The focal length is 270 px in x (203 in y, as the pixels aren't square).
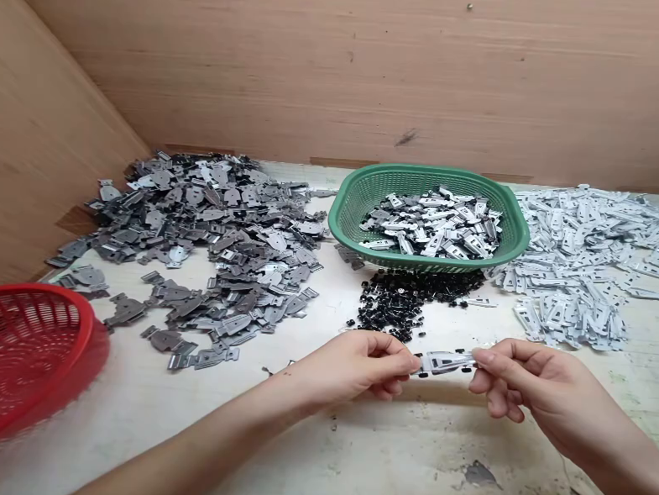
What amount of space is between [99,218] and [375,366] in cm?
49.4

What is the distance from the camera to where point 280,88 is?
38.2 cm

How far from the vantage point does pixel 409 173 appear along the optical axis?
46.3 cm

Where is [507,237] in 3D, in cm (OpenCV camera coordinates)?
(25.3, -2.0, 34.0)

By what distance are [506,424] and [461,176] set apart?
0.449 m

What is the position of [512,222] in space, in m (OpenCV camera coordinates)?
(0.262, -0.049, 0.343)

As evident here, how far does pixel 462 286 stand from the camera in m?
0.339

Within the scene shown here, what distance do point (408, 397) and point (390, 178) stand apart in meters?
0.431

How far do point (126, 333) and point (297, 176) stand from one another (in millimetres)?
397

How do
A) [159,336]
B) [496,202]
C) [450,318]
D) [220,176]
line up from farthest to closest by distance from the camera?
[220,176]
[496,202]
[159,336]
[450,318]

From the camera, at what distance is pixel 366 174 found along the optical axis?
446 mm

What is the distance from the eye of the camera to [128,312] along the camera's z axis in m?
0.371

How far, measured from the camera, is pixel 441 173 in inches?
17.56

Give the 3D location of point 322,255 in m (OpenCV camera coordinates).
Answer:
(-0.009, 0.016, 0.414)

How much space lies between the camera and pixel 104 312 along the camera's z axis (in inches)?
15.05

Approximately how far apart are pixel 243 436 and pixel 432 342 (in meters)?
0.212

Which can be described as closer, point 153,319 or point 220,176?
point 153,319

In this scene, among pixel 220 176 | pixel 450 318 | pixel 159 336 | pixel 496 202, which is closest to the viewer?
pixel 450 318

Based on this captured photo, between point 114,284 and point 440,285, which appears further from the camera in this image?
point 114,284

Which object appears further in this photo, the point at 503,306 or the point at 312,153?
the point at 312,153

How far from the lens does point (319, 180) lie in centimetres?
52.7

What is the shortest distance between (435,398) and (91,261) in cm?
51.4

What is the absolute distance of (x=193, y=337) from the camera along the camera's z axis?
1.122 ft
